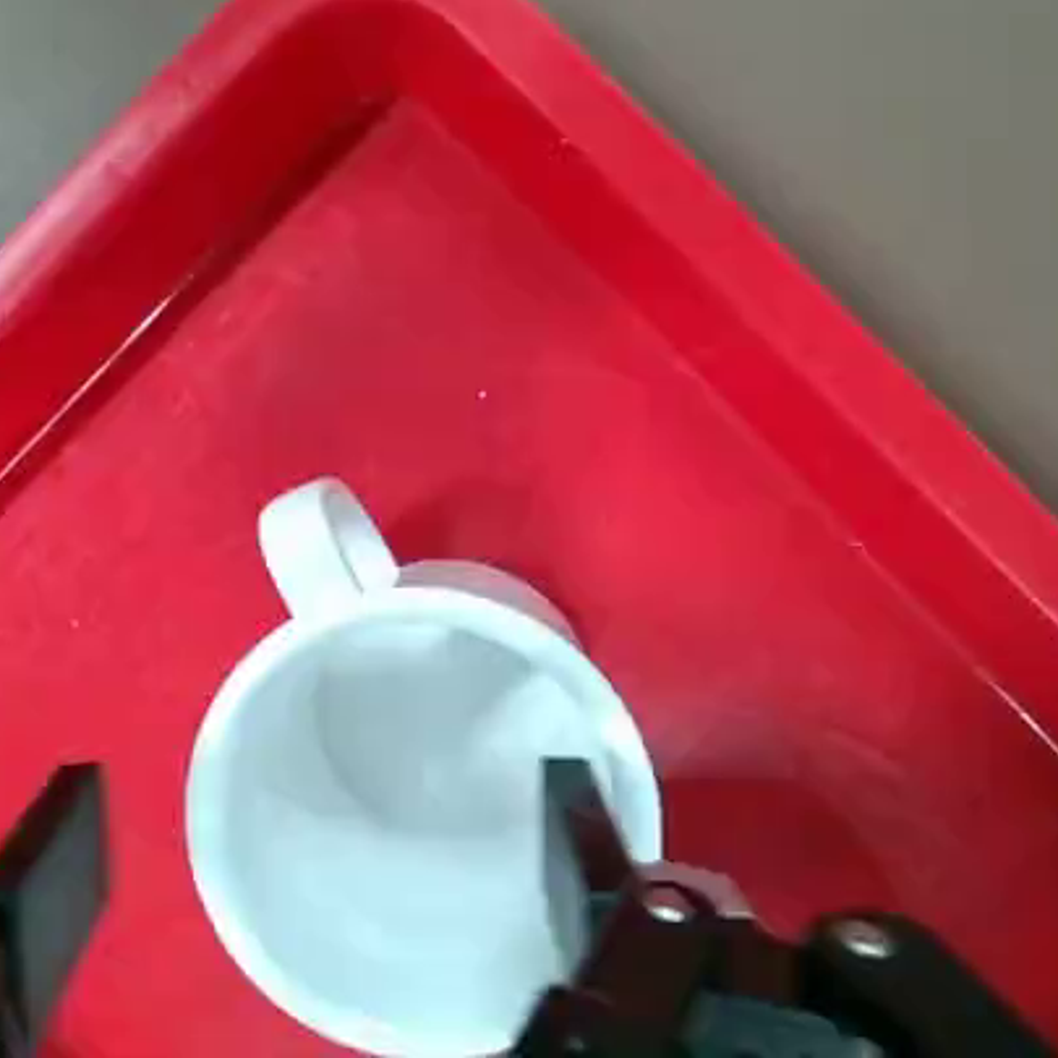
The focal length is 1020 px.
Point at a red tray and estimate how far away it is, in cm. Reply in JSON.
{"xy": [19, 484], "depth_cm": 24.0}
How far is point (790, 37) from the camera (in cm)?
21.5
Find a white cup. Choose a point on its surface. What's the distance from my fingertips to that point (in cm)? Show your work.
Where the fingertips would meet: pixel (329, 790), depth ≈ 15.6 cm
White cup: pixel (421, 808), depth ≈ 20.0 cm
Forward = object depth − fingertip depth = 20.0 − 15.6 = 4.4 cm
Right of the fingertips ≈ 1.6 cm
Down from the fingertips ≈ 1.9 cm
Total distance = √(forward² + right² + down²) = √(4.4² + 1.6² + 1.9²) = 5.1 cm
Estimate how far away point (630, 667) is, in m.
0.223
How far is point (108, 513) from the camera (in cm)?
23.8
